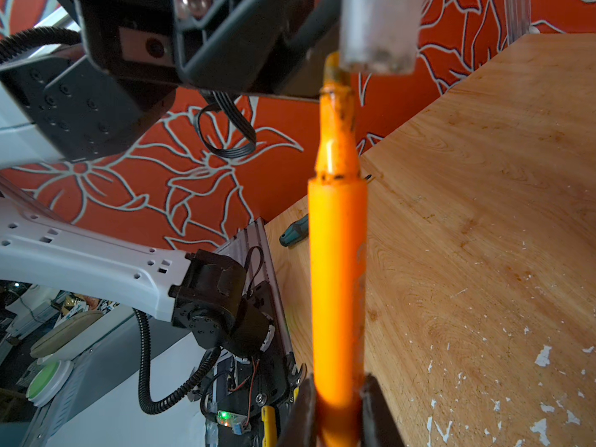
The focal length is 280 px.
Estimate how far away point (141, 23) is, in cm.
9.9
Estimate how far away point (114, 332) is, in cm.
65.0
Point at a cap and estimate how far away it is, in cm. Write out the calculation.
Position in the image: (377, 28)
Endpoints: (340, 27), (419, 30)
Size in the image = sqrt((419 - 340)**2 + (30 - 27)**2) = 79 px
Real size ~ 1.5 cm
Depth = focal length * real size / size in the image = 280 * 1.5 / 79 = 5.3 cm
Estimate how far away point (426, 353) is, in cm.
29.9
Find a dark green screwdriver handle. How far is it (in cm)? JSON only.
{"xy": [294, 232], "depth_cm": 51.6}
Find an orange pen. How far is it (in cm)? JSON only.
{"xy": [338, 270], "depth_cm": 6.5}
